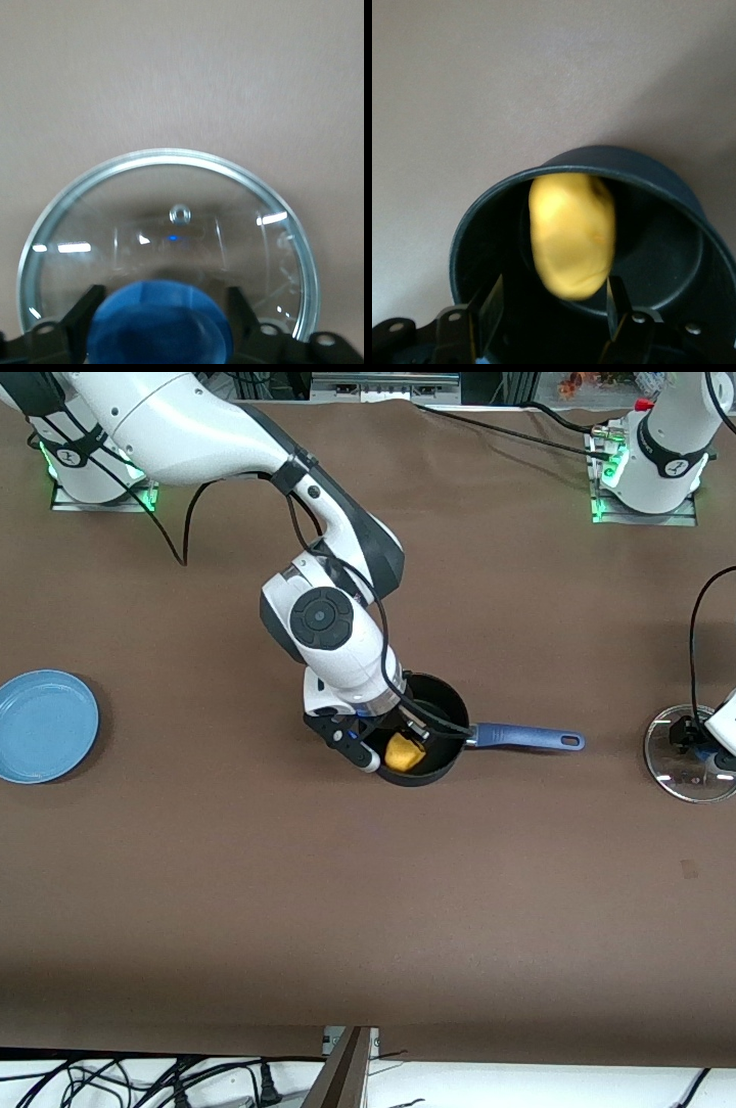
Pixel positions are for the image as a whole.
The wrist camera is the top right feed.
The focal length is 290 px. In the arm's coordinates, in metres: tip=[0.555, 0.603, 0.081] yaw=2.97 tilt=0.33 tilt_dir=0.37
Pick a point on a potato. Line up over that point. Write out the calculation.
Potato: at (572, 234)
Where the gripper would land: (563, 277)
Gap right in the picture ≈ 0.006 m
Gap up in the picture ≈ 0.028 m
Picture right, in the arm's axes = (cos(yaw), sin(yaw)) = (cos(2.97), sin(2.97)) = (-0.985, 0.171)
Picture up, in the arm's axes = (-sin(yaw), cos(yaw)) = (-0.171, -0.985)
Move = gap right × picture right + gap up × picture up = 0.006 × (-0.985, 0.171) + 0.028 × (-0.171, -0.985) = (-0.011, -0.027) m
Target = tip + move = (0.555, 0.603) + (-0.011, -0.027) = (0.544, 0.576) m
Distance to move = √((-0.011)² + (-0.027)²) = 0.029 m
Lined up before the move (within 0.02 m)? 0.029 ≥ 0.02, so no
